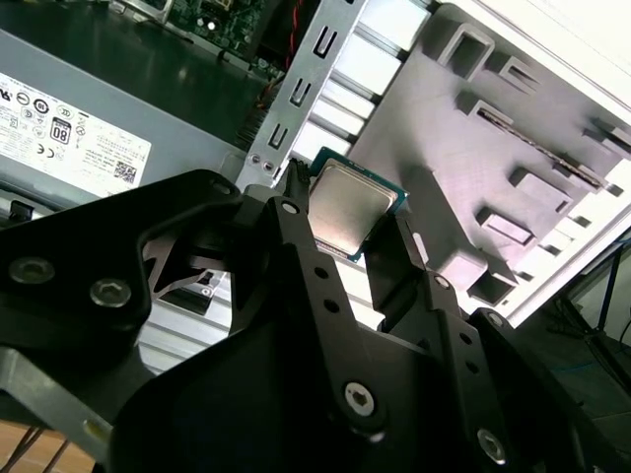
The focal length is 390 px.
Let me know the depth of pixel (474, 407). 0.08 m
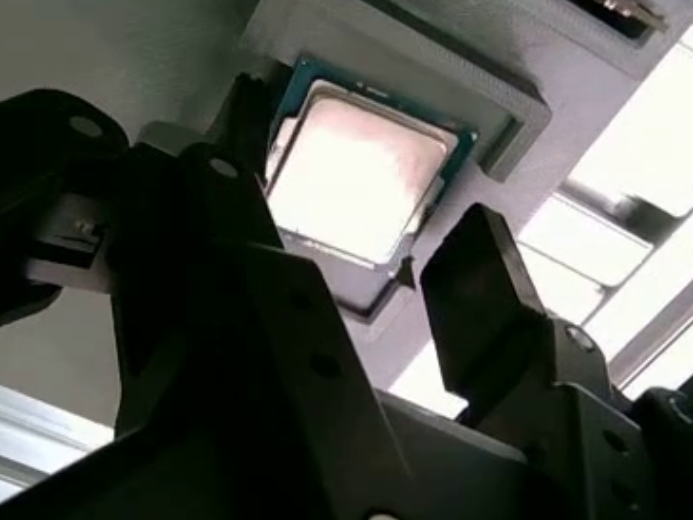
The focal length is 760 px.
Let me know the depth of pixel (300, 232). 0.15 m
